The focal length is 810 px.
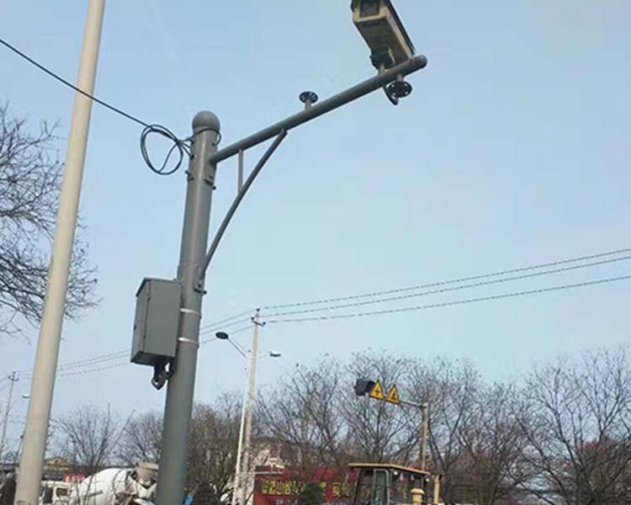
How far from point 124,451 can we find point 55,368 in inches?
2681

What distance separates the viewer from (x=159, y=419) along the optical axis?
6969cm

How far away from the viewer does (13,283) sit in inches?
540

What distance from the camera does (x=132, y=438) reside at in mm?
71625

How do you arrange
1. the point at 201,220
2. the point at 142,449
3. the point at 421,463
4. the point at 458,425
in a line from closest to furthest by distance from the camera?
the point at 201,220, the point at 421,463, the point at 458,425, the point at 142,449

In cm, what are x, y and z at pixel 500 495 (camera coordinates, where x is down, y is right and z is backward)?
(1170, 890, -3894)

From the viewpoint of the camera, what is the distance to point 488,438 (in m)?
40.0

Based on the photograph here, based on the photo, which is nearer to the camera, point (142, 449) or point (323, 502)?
point (323, 502)

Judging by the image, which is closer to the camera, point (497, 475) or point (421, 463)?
point (421, 463)

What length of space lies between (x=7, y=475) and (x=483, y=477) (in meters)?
24.6

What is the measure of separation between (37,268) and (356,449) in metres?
30.5

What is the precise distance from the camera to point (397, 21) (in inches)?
231

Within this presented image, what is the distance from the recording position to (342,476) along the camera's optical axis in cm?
4103

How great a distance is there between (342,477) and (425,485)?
16902 mm

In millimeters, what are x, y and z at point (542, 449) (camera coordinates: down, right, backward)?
(8943, 10322, -36781)

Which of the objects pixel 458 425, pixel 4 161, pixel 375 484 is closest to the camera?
pixel 4 161

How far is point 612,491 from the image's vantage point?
33.6 m

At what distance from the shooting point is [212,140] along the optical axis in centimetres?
624

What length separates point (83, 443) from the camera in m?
58.2

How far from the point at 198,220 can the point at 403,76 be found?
184 centimetres

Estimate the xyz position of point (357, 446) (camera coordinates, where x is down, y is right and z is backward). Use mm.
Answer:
(10044, 2200, -41844)

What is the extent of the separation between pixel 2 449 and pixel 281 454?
28869mm

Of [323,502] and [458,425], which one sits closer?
[323,502]
